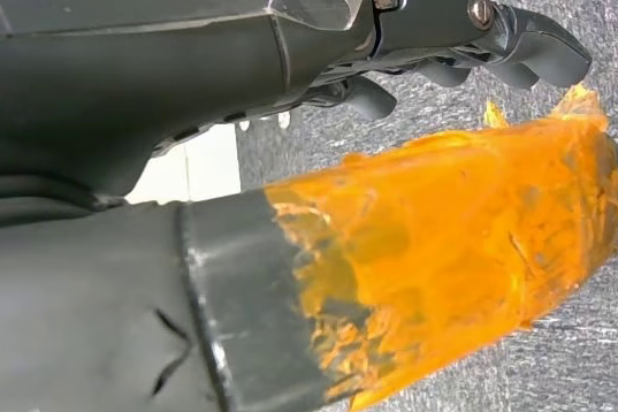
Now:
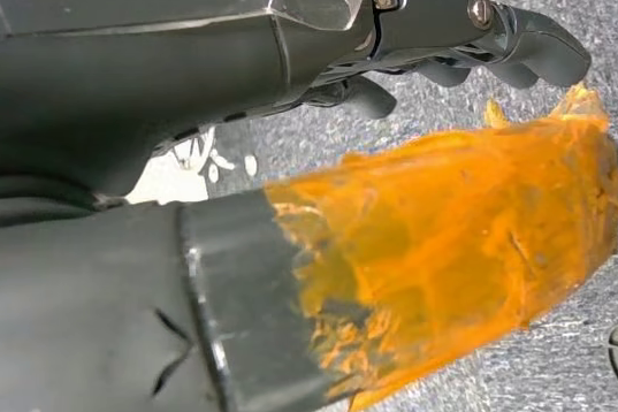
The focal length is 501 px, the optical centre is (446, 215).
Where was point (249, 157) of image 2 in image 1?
hidden
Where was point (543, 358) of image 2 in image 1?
[573, 361]
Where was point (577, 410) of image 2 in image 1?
out of view
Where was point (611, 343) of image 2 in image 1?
out of view
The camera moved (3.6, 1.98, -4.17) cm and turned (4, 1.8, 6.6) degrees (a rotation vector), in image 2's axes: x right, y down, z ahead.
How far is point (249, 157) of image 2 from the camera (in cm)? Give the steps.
Match in image 1: hidden, so can't triangulate
Depth by eye ≈ 111.9 cm
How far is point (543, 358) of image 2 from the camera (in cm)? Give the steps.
Match in image 1: (573, 361)
Lens distortion: small
With the camera's turn undone = (573, 361) rotated by (-4, -1.8, -6.6) degrees = (577, 383)
Shift in x = 577 - 543 = 34 px
Pixels from centre = 577 - 446 = 131 px
Depth = (focal length · move right - pixels from centre · move ahead) / shift = (501 · 3.6 - 131 · (-4.17)) / 34 = (1803.6 - (-546.27)) / 34 = 2349.87 / 34 = 69.1 cm
